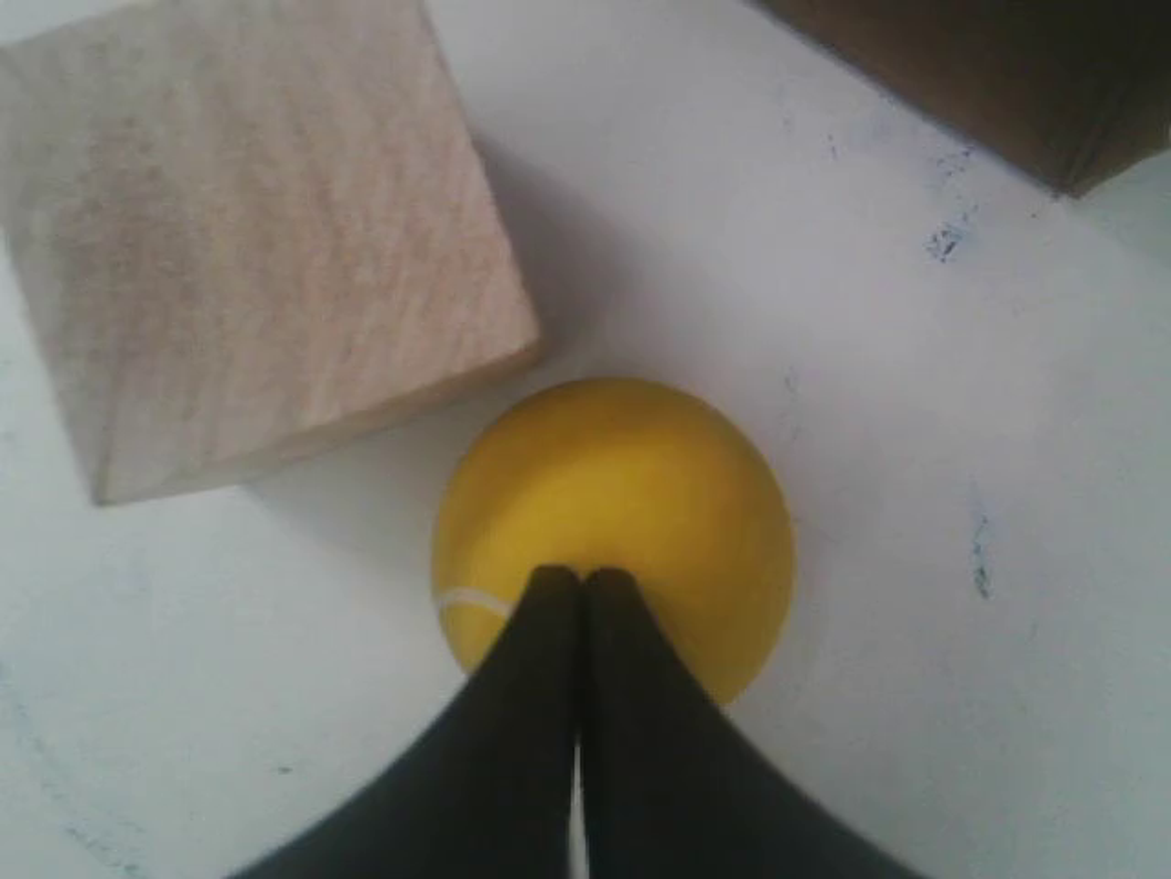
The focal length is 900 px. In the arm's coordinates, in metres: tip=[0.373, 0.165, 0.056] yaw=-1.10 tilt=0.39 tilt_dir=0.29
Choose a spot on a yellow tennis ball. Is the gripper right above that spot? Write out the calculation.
Yellow tennis ball: at (628, 475)
Spot straight below the gripper: (555, 579)
Gap right in the image ≈ 0.006 m
Gap up in the image ≈ 0.021 m
Image right, in the arm's axes = (cos(yaw), sin(yaw)) = (cos(-1.10), sin(-1.10)) = (0.454, -0.891)
Image up, in the arm's axes = (-sin(yaw), cos(yaw)) = (0.891, 0.454)
Move = gap right * image right + gap up * image up = 0.006 * (0.454, -0.891) + 0.021 * (0.891, 0.454) = (0.021, 0.004) m
Target = tip + move = (0.373, 0.165) + (0.021, 0.004) = (0.394, 0.169) m
Length of the move = sqrt(0.021^2 + 0.004^2) = 0.021 m
Lined up (within 0.02 m)? 0.021 >= 0.02, so no
